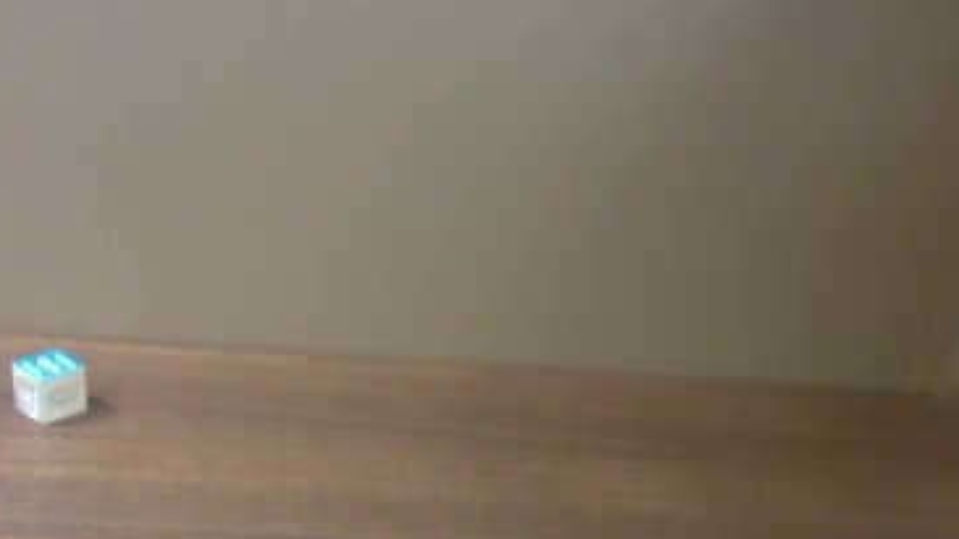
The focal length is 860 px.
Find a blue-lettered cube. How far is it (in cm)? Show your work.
Location: (51, 385)
Endpoints: (45, 350), (54, 421)
Apparent span = sqrt((54 - 45)**2 + (421 - 350)**2) = 72 px
True span ~ 4.2 cm
Depth = focal length * true span / apparent span = 860 * 4.2 / 72 = 50.2 cm
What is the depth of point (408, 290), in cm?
63.3
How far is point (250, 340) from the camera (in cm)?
63.2
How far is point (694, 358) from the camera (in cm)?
69.3
